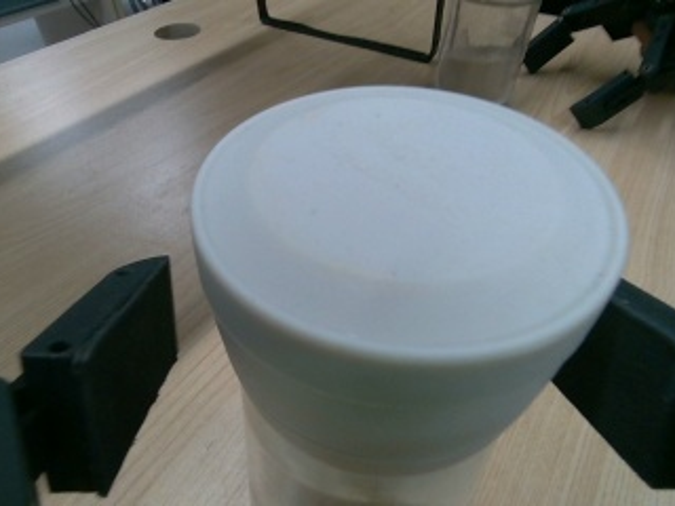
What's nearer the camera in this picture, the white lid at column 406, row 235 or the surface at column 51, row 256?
The white lid at column 406, row 235
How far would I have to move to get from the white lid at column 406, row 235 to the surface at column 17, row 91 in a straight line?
45.1 cm
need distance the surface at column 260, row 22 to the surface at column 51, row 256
38.4 cm
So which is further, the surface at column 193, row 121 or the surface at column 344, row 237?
The surface at column 193, row 121
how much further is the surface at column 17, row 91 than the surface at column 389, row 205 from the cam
30.3 cm
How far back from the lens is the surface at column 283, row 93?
39.2 cm
